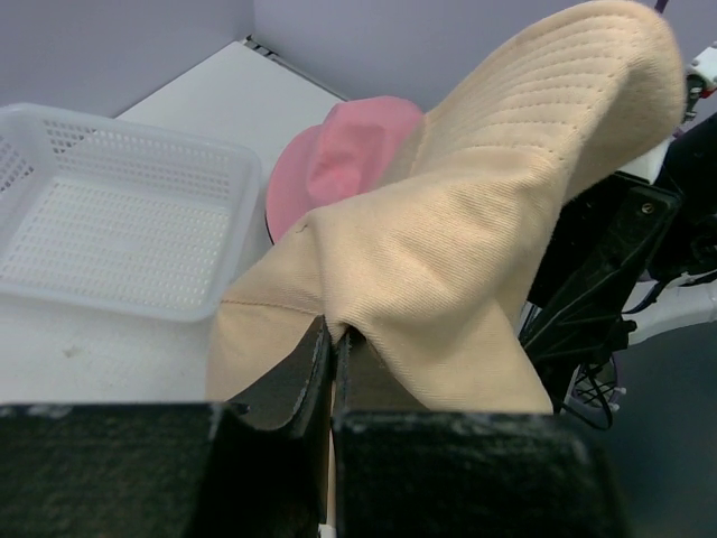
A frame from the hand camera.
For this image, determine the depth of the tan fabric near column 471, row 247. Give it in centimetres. About 13 cm.
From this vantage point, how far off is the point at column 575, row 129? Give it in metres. About 0.13 m.
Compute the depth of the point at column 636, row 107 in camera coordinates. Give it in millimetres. About 146 mm.
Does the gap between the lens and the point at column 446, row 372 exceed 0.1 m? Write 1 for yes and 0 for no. 1
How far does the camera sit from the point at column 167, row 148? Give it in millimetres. About 600 mm.
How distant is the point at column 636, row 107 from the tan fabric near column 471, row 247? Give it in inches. About 3 in.
